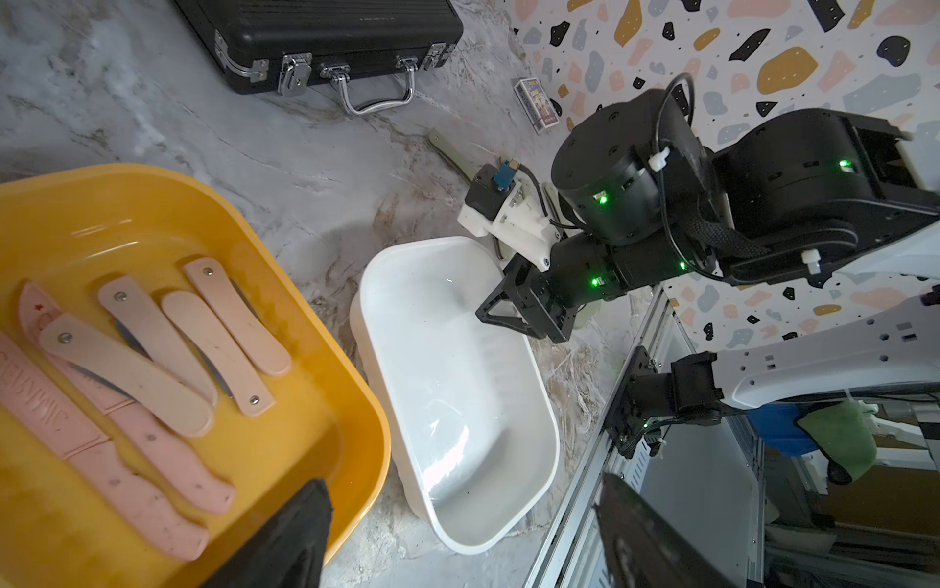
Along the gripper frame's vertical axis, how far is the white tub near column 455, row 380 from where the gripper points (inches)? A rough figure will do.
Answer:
It's 5 inches down in the gripper's frame.
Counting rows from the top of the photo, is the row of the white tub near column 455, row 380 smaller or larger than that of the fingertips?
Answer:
The row number is smaller for the white tub near column 455, row 380.
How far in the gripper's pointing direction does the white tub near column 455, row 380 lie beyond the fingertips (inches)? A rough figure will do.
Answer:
Something like 9 inches.
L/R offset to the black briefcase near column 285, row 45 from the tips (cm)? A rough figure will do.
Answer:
I'd say 15 centimetres left.
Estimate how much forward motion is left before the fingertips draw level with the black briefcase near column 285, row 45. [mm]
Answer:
About 273 millimetres.
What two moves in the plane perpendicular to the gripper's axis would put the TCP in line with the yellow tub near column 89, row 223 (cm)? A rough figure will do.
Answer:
Shift 23 centimetres left and 4 centimetres up.
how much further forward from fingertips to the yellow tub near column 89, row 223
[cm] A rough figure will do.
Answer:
14 centimetres in the pointing direction.
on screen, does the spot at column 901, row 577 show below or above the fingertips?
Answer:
In the picture, the spot at column 901, row 577 is below the fingertips.
